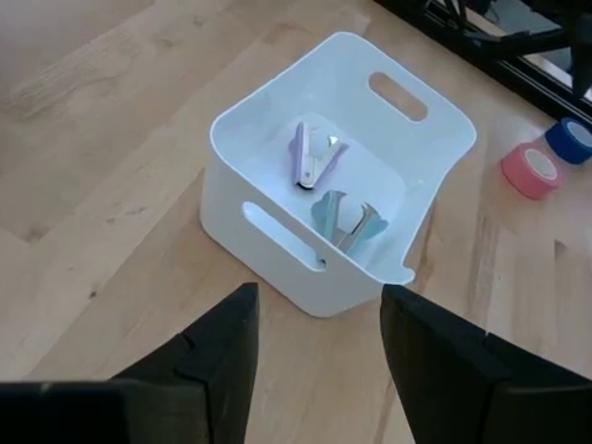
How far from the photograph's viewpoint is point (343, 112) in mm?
368

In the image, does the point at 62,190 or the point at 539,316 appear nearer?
the point at 62,190

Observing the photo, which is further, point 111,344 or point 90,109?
point 90,109

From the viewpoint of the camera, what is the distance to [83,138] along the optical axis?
0.276m

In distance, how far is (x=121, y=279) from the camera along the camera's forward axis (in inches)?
9.27

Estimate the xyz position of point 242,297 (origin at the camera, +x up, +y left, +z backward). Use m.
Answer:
(-0.018, 0.013, -0.094)

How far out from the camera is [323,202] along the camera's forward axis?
302mm

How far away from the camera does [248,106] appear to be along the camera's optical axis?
252 millimetres

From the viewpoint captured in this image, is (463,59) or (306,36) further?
(463,59)

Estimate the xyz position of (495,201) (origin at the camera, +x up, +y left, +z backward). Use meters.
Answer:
(0.021, -0.206, -0.421)

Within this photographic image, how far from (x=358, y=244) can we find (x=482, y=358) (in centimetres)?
24.7

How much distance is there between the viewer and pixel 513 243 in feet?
1.298

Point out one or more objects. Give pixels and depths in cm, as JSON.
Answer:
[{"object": "bin", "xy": [339, 174], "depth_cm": 34.8}]

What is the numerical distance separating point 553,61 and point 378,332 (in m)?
0.594

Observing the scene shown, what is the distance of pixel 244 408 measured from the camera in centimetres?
8.4

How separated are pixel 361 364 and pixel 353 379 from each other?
0.012 meters

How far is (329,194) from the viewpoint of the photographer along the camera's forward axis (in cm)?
29.7

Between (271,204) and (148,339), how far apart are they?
10.6 centimetres
